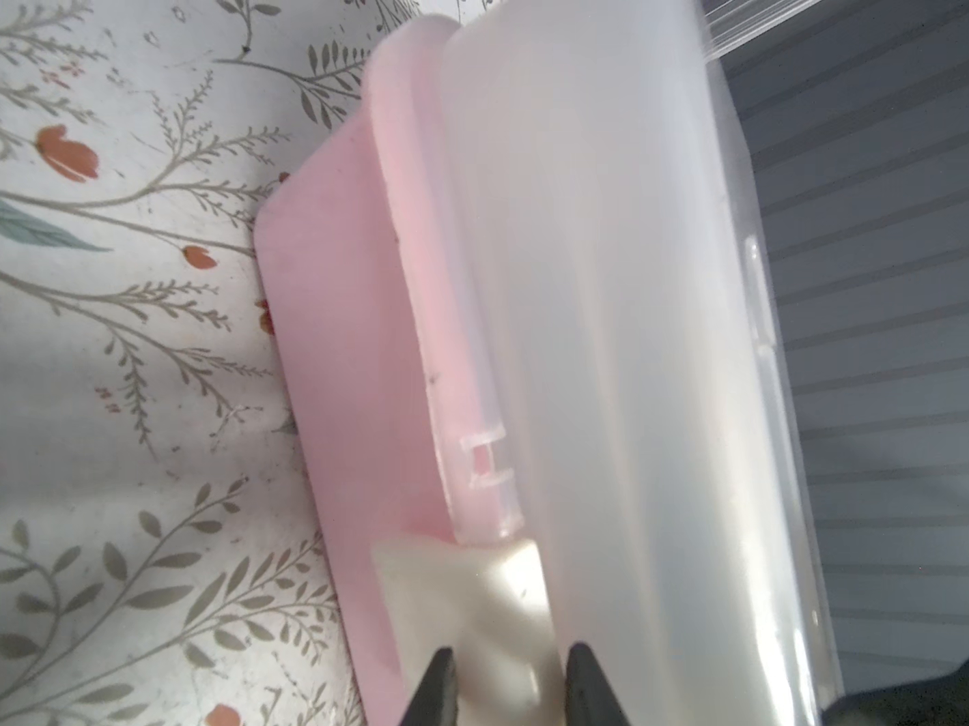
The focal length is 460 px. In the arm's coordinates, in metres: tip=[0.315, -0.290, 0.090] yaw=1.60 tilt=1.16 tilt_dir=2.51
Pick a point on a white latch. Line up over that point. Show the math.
White latch: at (478, 602)
Going straight down, the gripper lands at: (506, 676)
Error right in the picture ≈ -0.009 m
Error up in the picture ≈ 0.013 m
Picture right, in the arm's axes = (cos(yaw), sin(yaw)) = (cos(1.60), sin(1.60)) = (-0.029, 1.000)
Picture up, in the arm's axes = (-sin(yaw), cos(yaw)) = (-1.000, -0.029)
Move = error right × picture right + error up × picture up = -0.009 × (-0.029, 1.000) + 0.013 × (-1.000, -0.029) = (-0.013, -0.009) m
Target = tip + move = (0.315, -0.290) + (-0.013, -0.009) = (0.302, -0.299) m
Length of the move = √((-0.013)² + (-0.009)²) = 0.016 m
Lined up to begin with (within 0.02 m)? 0.016 < 0.02, so yes
